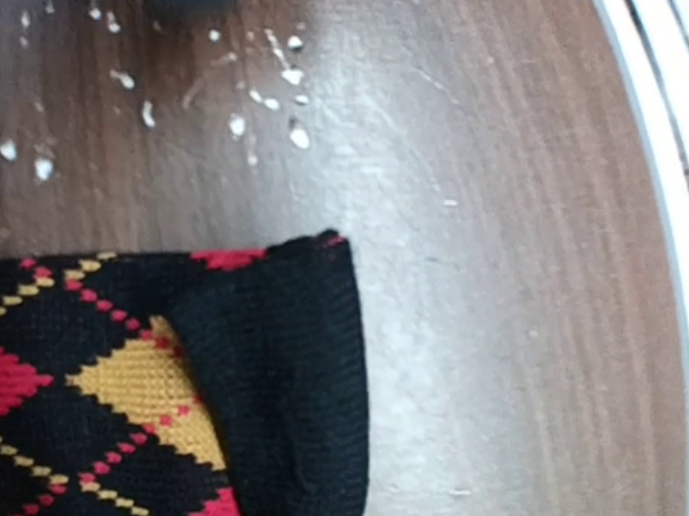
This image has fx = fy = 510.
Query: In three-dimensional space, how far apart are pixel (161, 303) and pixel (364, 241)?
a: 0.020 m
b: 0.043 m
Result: b
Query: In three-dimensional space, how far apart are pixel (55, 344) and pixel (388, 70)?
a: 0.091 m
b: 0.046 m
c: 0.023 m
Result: a
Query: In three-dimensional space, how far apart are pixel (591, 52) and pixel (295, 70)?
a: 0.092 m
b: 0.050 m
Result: a
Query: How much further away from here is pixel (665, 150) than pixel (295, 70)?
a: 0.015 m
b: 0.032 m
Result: b
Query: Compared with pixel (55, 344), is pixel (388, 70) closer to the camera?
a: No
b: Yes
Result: a
